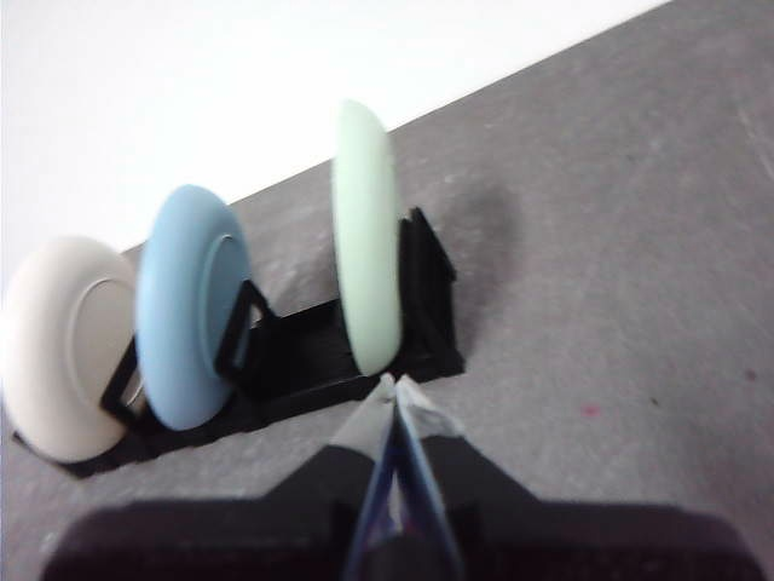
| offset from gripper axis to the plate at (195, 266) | left by 5.5 inches / down by 2.0 inches |
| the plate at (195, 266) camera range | 15.0 inches |
